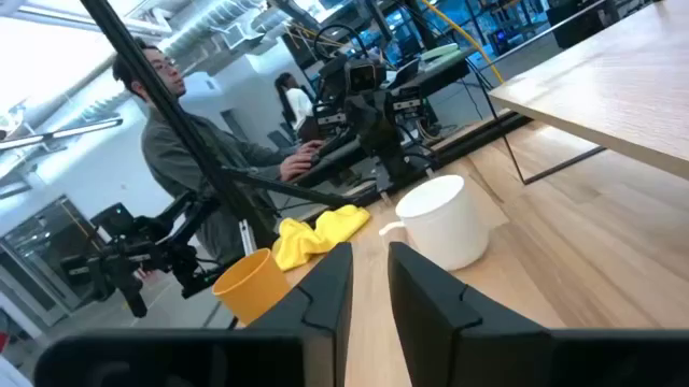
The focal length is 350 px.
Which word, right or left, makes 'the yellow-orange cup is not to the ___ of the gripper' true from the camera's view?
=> right
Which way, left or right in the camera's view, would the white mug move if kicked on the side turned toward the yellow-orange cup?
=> right
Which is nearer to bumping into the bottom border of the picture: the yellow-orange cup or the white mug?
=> the yellow-orange cup
